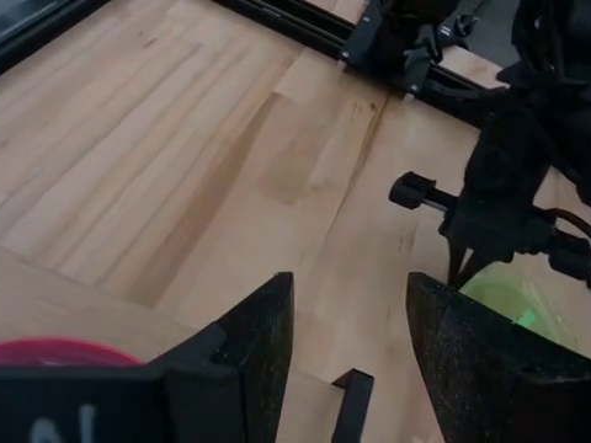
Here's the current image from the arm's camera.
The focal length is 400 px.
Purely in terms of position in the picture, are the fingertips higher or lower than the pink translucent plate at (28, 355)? higher
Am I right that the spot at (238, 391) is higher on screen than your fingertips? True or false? false
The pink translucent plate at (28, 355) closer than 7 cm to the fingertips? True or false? false
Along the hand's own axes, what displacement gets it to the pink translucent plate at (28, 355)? left by 13.3 cm, then down by 5.2 cm, then forward by 4.0 cm
